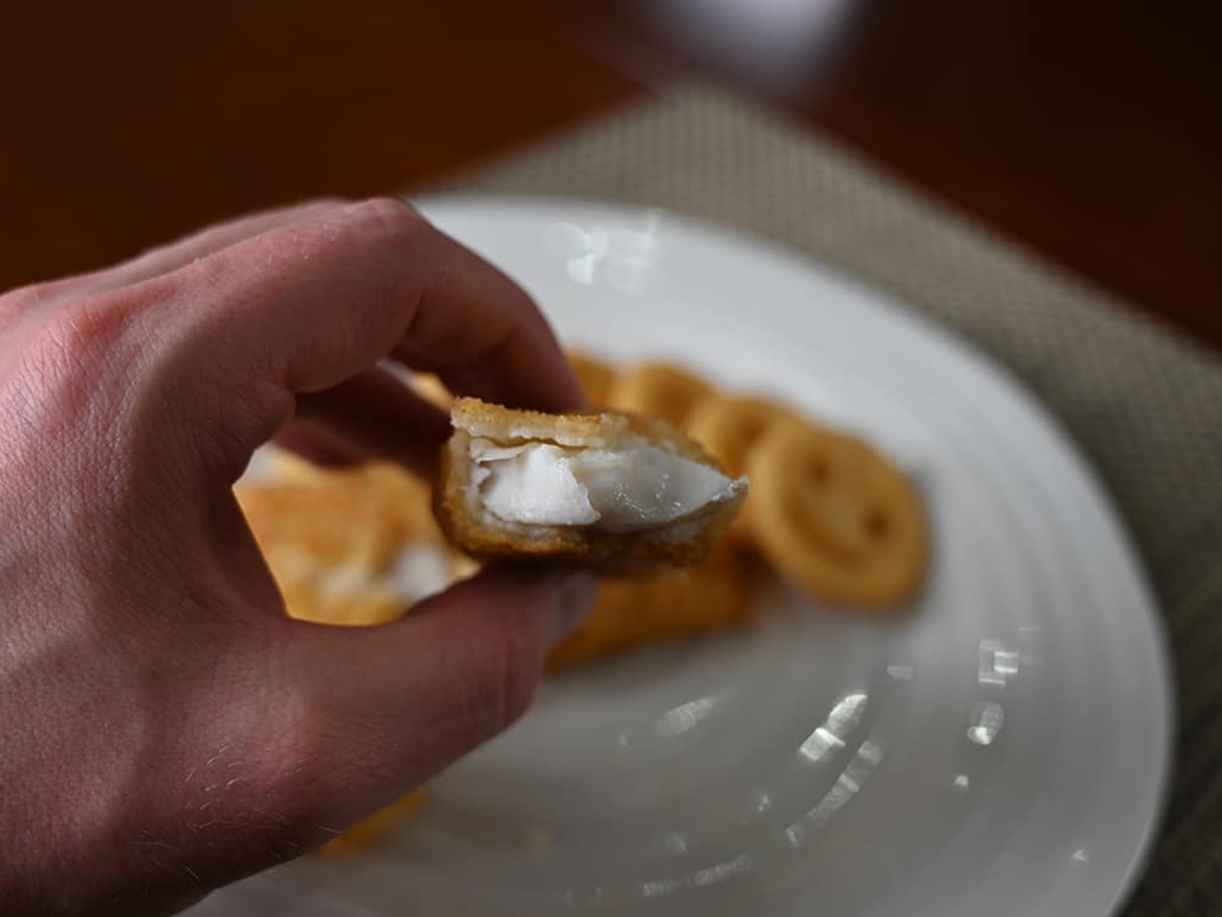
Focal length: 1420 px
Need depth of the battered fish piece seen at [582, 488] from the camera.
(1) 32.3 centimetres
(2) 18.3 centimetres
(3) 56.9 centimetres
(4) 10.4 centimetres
(2)
